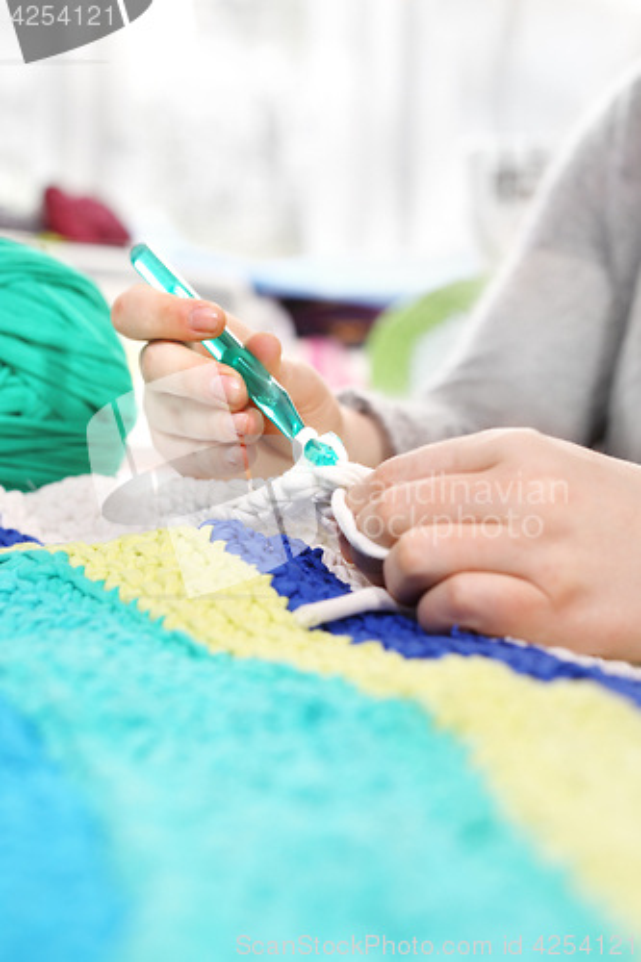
The teal crochet hook at pixel (x=237, y=360) width (cm)?
1.0
